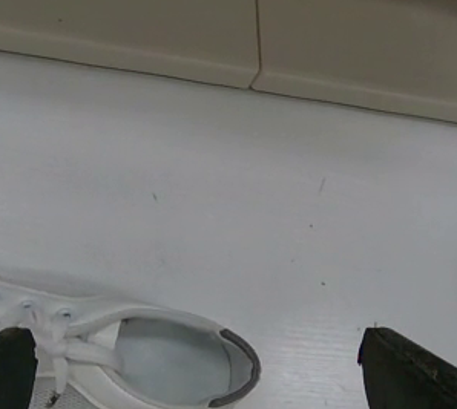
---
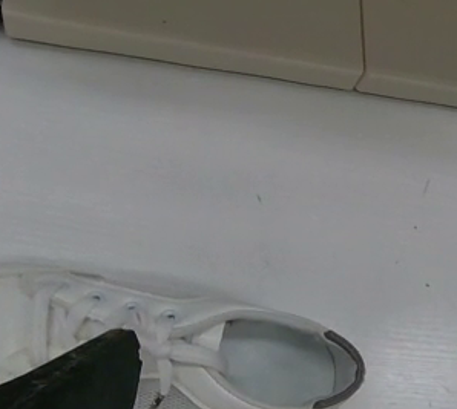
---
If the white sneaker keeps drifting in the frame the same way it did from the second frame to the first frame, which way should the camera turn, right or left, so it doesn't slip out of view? left
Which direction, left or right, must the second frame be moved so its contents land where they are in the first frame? left
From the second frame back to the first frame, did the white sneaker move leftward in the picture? yes
